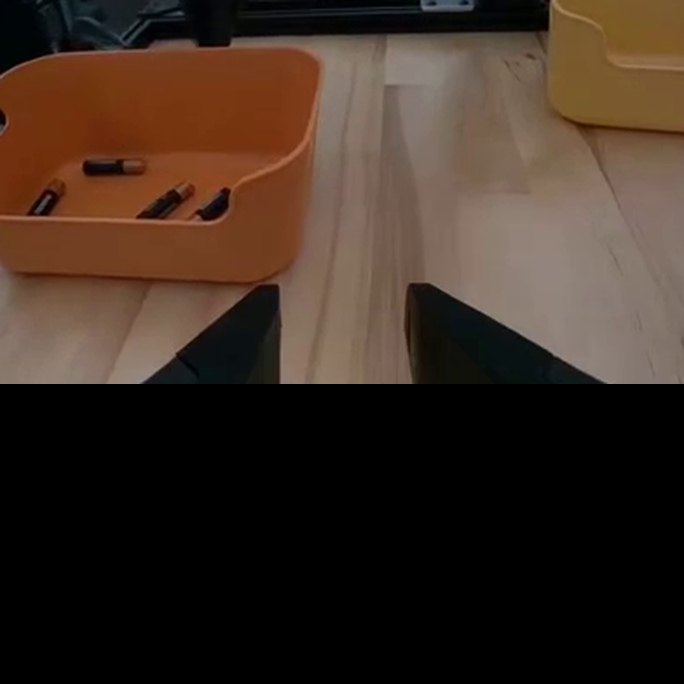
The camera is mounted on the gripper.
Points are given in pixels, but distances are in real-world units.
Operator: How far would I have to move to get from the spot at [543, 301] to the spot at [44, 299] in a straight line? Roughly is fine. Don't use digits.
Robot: twenty-six centimetres
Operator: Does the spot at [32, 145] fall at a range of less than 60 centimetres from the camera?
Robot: yes
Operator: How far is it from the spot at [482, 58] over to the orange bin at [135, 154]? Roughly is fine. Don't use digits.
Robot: thirty-one centimetres
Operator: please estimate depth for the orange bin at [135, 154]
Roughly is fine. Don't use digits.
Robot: thirty-nine centimetres
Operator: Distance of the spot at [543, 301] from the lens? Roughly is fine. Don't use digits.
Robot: twenty-eight centimetres
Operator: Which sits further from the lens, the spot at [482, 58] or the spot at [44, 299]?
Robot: the spot at [482, 58]
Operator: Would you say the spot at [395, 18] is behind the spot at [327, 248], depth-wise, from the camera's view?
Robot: yes
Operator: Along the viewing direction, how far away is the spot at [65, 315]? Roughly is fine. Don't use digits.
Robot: twenty-eight centimetres
